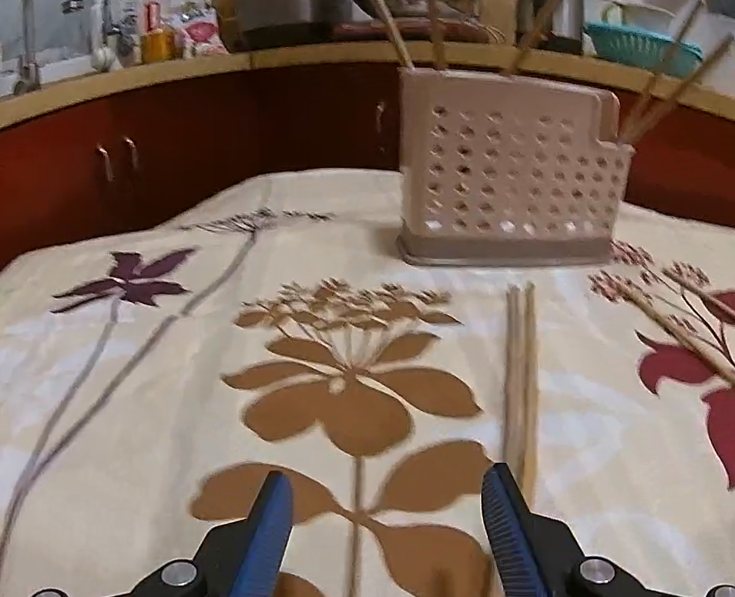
Q: Check if the spot at pixel [90, 430] is closer to camera than the spot at pixel [661, 96]. Yes or no?
A: yes
Q: If I'm looking through this camera, how far away is the spot at pixel [315, 410]? Use a full sentence.
A: Seen from the camera, the spot at pixel [315, 410] lies at a depth of 22 cm.
Q: Depth to the spot at pixel [88, 116], please. Use a full sentence.
A: The spot at pixel [88, 116] lies at roughly 64 cm from the camera.
